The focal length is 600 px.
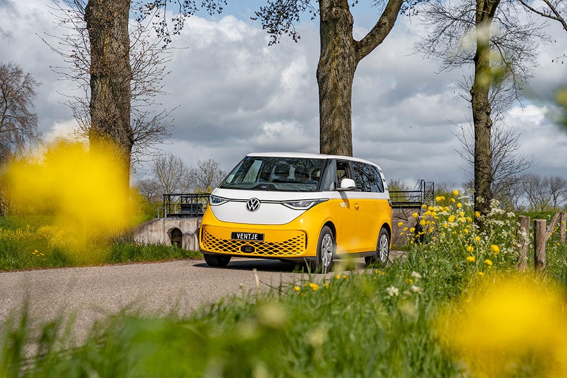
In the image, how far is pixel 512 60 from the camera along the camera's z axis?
1.46m

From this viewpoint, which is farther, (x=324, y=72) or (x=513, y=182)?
(x=513, y=182)

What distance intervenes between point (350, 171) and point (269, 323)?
30.3ft

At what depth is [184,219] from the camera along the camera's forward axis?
3406 centimetres

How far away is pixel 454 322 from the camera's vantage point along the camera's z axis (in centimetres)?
390

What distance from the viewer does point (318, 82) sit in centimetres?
1455

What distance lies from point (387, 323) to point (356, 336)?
47cm

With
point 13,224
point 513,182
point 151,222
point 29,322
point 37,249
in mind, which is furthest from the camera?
point 151,222

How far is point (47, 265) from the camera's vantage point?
35.5 ft

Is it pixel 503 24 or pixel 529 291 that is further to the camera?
pixel 503 24

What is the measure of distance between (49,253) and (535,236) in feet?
28.0

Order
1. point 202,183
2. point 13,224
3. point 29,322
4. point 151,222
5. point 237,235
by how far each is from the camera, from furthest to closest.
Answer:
point 202,183 → point 151,222 → point 237,235 → point 13,224 → point 29,322

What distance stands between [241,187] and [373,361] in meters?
6.87

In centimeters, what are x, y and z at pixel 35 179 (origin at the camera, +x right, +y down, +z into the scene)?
(-86, -3, 209)

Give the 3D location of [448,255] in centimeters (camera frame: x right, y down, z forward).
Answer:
(187, 76, 677)

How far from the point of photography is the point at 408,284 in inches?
197

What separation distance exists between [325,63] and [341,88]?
2.44ft

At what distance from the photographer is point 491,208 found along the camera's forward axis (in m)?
11.6

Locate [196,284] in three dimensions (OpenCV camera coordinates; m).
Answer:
(-1.09, 1.19, 7.45)

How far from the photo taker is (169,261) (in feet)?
39.0

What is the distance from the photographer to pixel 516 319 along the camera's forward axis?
1369mm

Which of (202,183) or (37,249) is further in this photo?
(202,183)

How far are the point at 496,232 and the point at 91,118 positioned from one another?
28.0 feet
